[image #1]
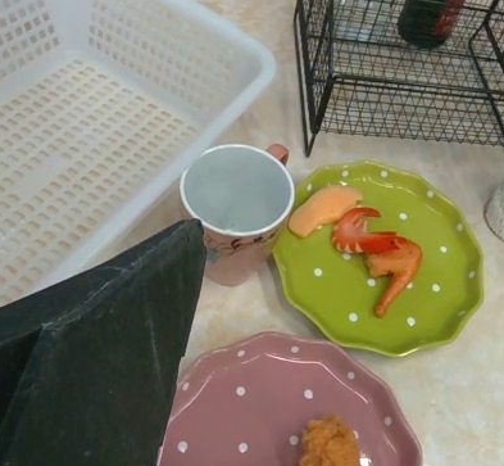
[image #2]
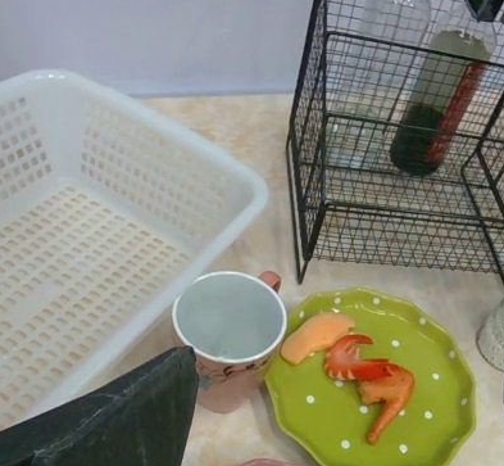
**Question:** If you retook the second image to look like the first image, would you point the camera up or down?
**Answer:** down

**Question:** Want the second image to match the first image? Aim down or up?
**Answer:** down

